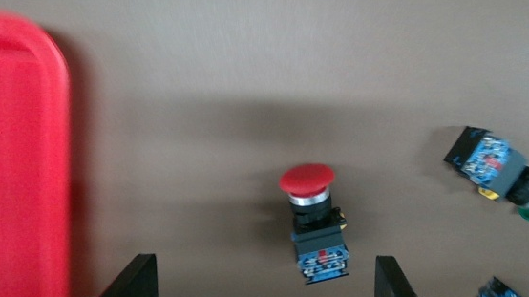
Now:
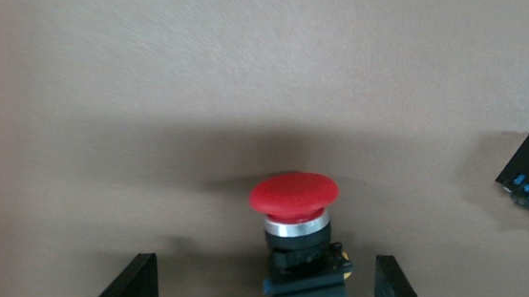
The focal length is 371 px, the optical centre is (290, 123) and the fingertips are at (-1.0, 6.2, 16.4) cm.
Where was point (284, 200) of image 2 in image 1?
[300, 183]
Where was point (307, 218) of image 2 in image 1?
[316, 193]
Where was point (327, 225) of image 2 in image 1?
[329, 196]
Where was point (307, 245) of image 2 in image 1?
[316, 209]
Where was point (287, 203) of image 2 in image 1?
[303, 185]
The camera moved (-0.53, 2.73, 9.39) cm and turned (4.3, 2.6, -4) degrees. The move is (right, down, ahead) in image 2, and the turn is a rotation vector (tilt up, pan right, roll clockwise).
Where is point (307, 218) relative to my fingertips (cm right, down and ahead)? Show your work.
Same point in image 1: (316, 193)
Lens distortion: small
With the camera's turn undone = (316, 193) rotated by (-4.3, -2.6, 4) degrees = (293, 223)
Disparity in x = 293 - 307 = -14 px
Pixels from centre = 293 - 290 = 3 px
Depth = (focal length * move right - pixels from centre * move ahead) / disparity = (371 * (-0.53) - 3 * 9.39) / (-14) = (-196.63 - 28.17) / (-14) = -224.8 / (-14) = 16.1 cm
Right of the camera = (x - centre x) * depth / focal length = (307 - 290) * 16.1 / 371 = 0.7 cm
Down from the camera = (y - centre y) * depth / focal length = (218 - 123) * 16.1 / 371 = 4.1 cm
From the fingertips = (right, down, depth) - fingertips = (0.7, 4.1, 16.1) - (-1.0, 6.2, 16.4) = (1.7, -2.1, -0.3) cm
If I closed now, would that point be between the fingertips? no
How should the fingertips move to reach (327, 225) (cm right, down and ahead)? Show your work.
Same point in image 1: (329, 196)
Lens distortion: small
With the camera's turn undone = (329, 196) rotated by (-4.3, -2.6, 4) degrees = (306, 227)
Disparity in x = 306 - 327 = -21 px
Pixels from centre = 306 - 290 = 16 px
Depth = (focal length * move right - pixels from centre * move ahead) / disparity = (371 * (-0.53) - 16 * 9.39) / (-21) = (-196.63 - 150.24) / (-21) = -346.87 / (-21) = 16.5 cm
Right of the camera = (x - centre x) * depth / focal length = (327 - 290) * 16.5 / 371 = 1.6 cm
Down from the camera = (y - centre y) * depth / focal length = (225 - 123) * 16.5 / 371 = 4.5 cm
From the fingertips = (right, down, depth) - fingertips = (1.6, 4.5, 16.5) - (-1.0, 6.2, 16.4) = (2.6, -1.7, 0.1) cm
If I closed now, would that point be between the fingertips? maybe
